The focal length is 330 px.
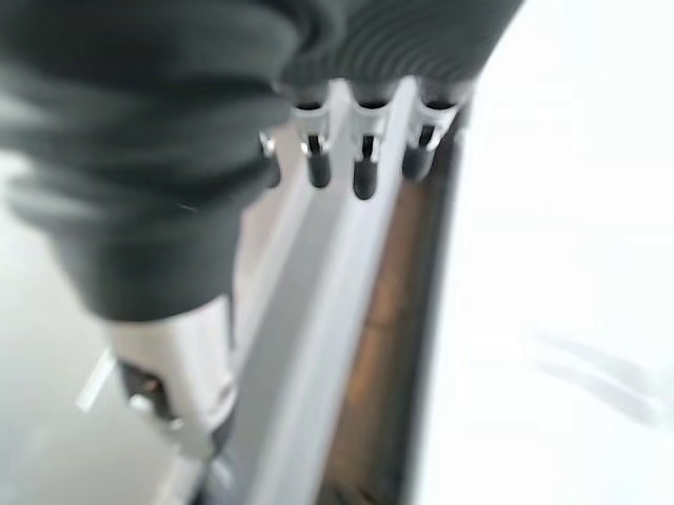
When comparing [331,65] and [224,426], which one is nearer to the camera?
[331,65]

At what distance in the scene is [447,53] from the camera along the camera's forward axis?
0.071 meters

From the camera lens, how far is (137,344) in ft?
0.246

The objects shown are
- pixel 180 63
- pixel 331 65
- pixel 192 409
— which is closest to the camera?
pixel 180 63

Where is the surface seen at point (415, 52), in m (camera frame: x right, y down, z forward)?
(0.020, -0.045, 0.069)

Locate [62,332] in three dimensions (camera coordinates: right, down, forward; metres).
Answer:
(-0.190, 0.047, 0.245)

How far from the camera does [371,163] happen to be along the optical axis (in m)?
0.156

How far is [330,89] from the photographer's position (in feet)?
0.387

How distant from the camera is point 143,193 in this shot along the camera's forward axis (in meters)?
0.053

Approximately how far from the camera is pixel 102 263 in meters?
0.061

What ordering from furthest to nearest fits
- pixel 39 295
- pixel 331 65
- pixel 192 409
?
pixel 39 295
pixel 192 409
pixel 331 65

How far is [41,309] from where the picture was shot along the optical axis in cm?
24.2

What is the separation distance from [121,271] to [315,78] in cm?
5.6

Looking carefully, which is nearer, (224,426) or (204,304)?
(204,304)

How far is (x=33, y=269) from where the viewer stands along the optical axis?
0.243 m

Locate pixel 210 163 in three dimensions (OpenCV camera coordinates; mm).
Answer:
(-18, -17, 55)

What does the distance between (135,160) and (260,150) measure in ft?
0.070

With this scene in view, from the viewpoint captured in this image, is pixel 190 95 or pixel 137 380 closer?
pixel 190 95

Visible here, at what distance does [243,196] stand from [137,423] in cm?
26.3

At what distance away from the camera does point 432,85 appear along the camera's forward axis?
9.7 centimetres

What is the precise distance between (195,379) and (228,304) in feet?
0.075

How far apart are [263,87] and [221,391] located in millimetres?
80
